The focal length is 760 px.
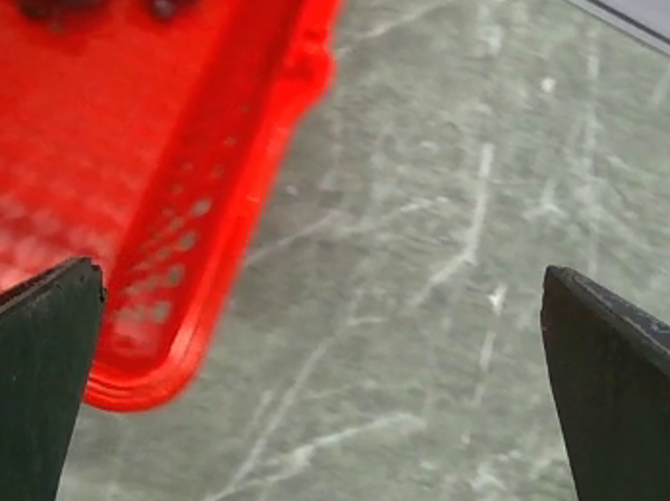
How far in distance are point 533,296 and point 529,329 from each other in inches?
1.02

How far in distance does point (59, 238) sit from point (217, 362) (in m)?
0.13

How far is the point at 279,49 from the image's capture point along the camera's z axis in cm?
30.6

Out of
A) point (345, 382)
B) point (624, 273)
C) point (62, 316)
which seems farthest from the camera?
point (624, 273)

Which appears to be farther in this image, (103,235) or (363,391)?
(363,391)

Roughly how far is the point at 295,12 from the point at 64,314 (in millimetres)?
221

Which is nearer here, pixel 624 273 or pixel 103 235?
pixel 103 235

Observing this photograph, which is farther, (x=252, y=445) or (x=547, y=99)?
(x=547, y=99)

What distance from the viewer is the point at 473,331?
0.56m

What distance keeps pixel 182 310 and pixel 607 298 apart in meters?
0.17

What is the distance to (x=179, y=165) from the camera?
1.486 ft

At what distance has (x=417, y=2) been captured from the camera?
607 millimetres

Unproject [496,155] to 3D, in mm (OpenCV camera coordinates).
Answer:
(130, -76, 603)

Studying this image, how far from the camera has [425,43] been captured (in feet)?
1.97

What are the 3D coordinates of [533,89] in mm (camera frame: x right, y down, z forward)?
(168, -136, 628)

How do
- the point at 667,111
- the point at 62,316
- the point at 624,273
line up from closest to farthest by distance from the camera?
1. the point at 62,316
2. the point at 624,273
3. the point at 667,111

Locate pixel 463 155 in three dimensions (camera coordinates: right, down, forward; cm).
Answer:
(10.2, -7.5, 59.2)

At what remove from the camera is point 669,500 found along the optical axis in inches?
3.59

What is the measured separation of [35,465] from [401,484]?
1.404 feet

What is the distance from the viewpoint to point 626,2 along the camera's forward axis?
2.194ft

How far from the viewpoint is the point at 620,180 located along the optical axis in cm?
64.0

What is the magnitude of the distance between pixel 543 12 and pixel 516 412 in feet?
1.13

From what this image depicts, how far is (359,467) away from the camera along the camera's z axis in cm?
51.4
